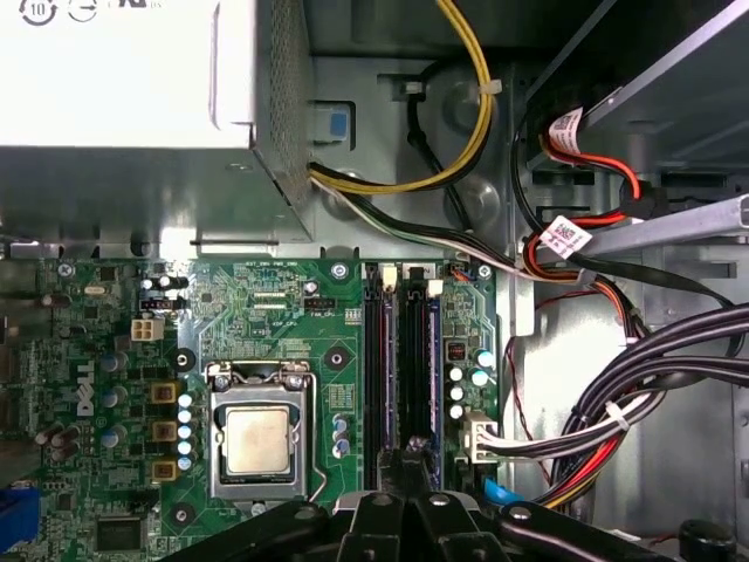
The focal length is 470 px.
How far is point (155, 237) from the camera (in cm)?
21.6
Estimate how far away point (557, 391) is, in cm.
25.1
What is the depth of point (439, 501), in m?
0.105
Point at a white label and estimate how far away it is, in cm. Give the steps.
Location: (563, 237)
Edge pixels: (550, 225), (579, 248)
Span in pixels = √((579 - 550)² + (248 - 225)²) = 37 px
Actual span ≈ 1.3 cm
Distance = focal length · actual span / span in pixels = 470 · 1.3 / 37 = 16.5 cm
